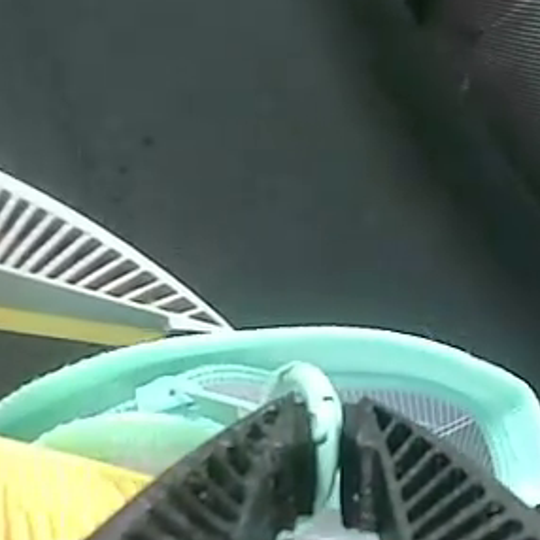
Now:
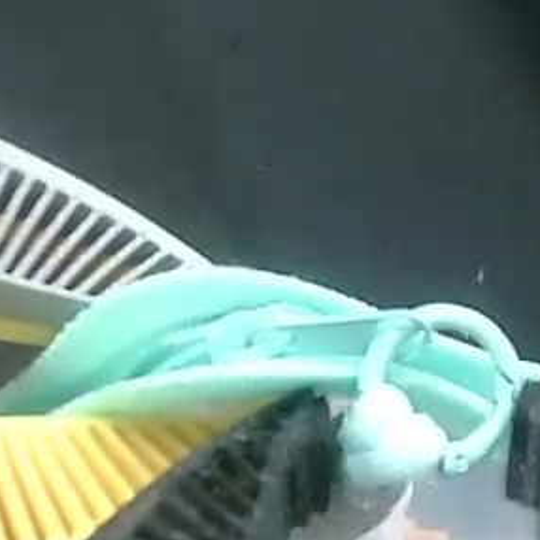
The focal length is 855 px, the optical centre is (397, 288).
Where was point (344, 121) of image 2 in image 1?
[253, 216]
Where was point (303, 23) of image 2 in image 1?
[217, 128]
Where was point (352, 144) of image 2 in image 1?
[259, 236]
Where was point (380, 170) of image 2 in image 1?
[284, 260]
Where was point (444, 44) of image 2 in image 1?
[345, 150]
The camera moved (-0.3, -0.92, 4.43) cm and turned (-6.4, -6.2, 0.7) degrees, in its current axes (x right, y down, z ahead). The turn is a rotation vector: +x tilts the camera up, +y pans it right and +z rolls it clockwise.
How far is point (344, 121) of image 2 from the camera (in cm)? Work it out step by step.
Match in image 1: (253, 216)
Lens distortion: small
Without the rotation = (253, 216) rotated by (6.4, 6.2, -0.7) degrees = (344, 121)
Disparity in x = 344 - 344 = 0 px, too small to triangulate
Estimated depth ≈ 42.9 cm
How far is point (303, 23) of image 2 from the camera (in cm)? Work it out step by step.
Match in image 1: (217, 128)
Lens distortion: small
Without the rotation = (217, 128) rotated by (6.4, 6.2, -0.7) degrees = (306, 32)
Disparity in y = 32 - 23 = 9 px, too small to triangulate
Estimated depth ≈ 44.9 cm
